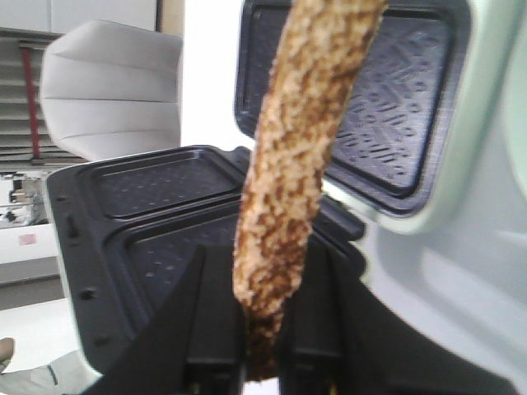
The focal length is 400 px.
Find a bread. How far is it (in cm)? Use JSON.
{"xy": [328, 34], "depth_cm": 7.1}
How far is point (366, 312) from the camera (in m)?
0.081
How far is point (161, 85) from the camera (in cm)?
151.3
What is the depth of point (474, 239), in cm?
27.2
